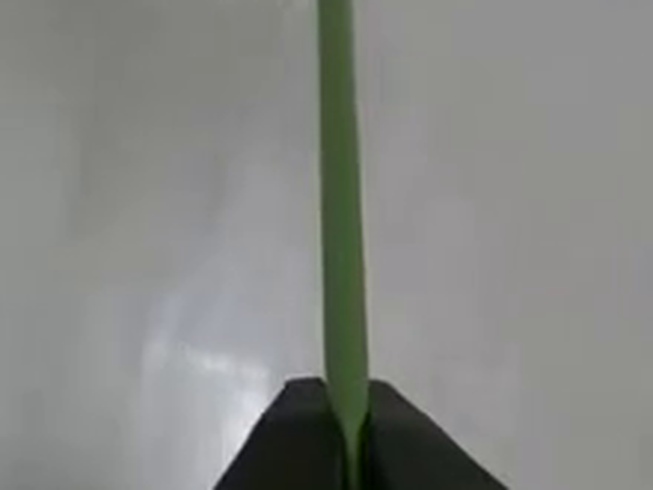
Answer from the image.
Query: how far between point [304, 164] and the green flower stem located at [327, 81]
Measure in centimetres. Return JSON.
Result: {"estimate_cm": 2}
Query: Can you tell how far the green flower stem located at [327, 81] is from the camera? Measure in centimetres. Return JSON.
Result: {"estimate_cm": 21}
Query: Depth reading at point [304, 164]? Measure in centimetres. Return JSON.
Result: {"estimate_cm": 21}
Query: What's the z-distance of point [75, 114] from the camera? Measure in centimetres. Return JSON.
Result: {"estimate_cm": 19}
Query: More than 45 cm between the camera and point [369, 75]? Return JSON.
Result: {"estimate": false}
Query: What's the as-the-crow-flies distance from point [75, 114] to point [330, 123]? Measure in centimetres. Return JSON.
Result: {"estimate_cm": 6}
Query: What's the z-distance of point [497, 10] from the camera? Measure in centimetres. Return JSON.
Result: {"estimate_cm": 24}
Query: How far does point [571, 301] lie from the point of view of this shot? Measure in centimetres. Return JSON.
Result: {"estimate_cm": 22}
